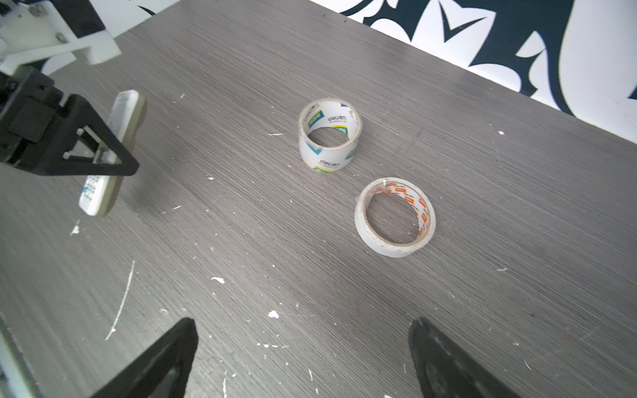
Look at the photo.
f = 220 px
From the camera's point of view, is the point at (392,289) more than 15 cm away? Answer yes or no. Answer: Yes
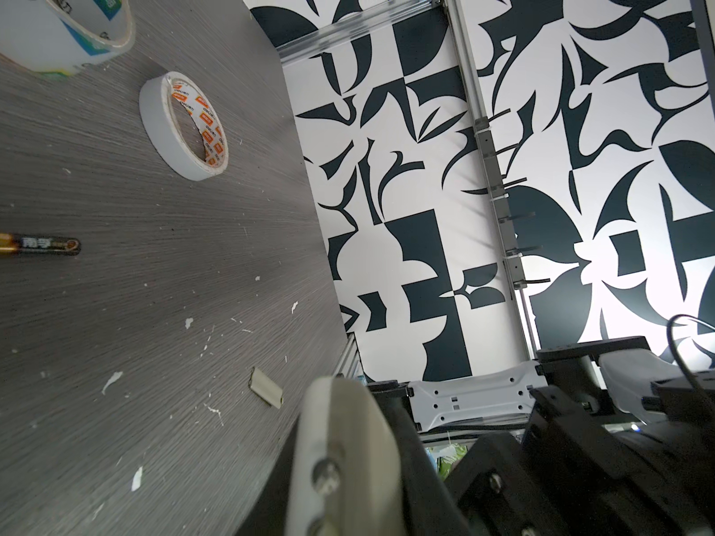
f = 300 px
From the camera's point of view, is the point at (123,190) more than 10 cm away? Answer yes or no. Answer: Yes
